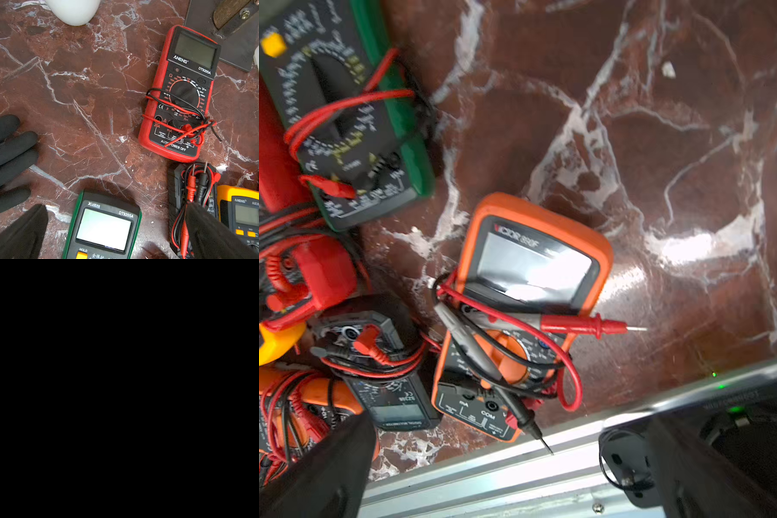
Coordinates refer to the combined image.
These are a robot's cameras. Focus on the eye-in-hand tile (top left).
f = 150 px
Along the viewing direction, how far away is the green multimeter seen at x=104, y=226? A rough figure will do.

182 millimeters

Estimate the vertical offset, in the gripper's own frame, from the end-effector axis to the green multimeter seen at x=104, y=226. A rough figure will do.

96 millimeters down

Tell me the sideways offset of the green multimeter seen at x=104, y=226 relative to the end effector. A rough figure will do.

14 millimeters left

